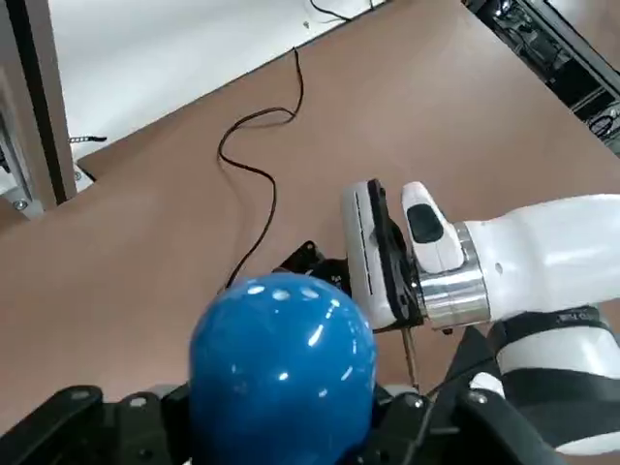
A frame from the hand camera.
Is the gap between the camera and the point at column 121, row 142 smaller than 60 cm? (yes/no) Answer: Yes.
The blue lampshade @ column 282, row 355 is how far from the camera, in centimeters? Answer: 10.0 cm.
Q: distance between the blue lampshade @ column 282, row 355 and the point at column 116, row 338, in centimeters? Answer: 33.7 cm.
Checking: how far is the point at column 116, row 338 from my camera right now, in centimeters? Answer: 37.1 cm.
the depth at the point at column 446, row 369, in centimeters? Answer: 52.4 cm.
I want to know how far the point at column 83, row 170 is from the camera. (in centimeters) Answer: 43.3 cm.
